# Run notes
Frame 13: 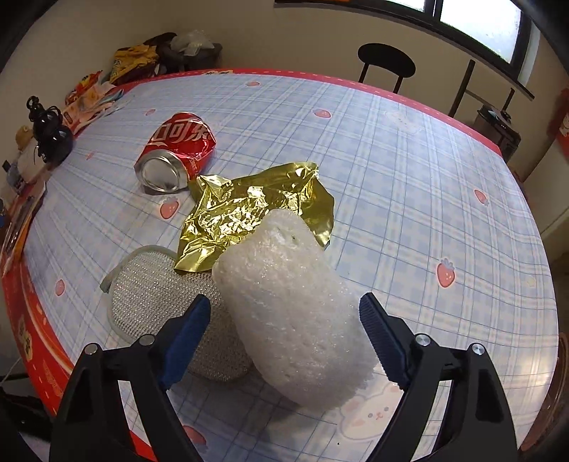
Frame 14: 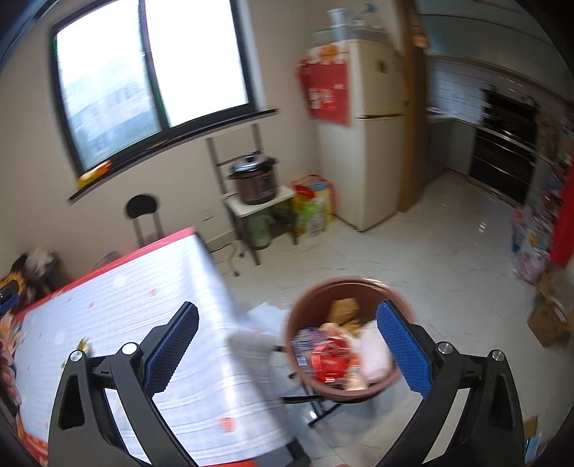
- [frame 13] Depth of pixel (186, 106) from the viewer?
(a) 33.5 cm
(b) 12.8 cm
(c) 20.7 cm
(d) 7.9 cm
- a
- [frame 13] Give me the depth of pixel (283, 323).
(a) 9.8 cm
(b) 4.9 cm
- a
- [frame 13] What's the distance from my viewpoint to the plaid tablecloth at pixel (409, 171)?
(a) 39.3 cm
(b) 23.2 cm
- b
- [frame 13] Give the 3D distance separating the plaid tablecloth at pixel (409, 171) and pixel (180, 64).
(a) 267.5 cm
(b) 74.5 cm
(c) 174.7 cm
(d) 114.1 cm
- d
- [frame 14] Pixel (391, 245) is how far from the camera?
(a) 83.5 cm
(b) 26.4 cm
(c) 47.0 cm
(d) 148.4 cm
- d
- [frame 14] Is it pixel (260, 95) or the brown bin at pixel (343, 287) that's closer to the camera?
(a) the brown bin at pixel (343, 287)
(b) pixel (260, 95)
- a
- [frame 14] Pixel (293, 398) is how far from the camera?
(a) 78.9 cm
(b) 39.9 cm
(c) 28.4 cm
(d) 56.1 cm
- b
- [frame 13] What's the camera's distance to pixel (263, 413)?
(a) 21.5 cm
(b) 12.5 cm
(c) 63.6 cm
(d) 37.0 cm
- b
